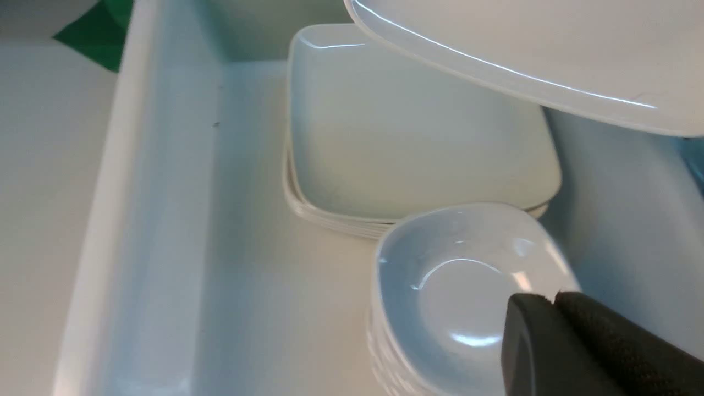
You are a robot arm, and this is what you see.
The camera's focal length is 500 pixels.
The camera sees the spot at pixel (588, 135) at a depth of 0.425 meters.
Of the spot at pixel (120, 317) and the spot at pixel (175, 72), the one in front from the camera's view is the spot at pixel (120, 317).
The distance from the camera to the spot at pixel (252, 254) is 0.459 meters.
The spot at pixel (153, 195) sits 0.364 meters from the camera.
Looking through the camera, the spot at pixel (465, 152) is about 0.456 meters away.
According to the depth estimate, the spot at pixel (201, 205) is 0.465 meters from the camera.
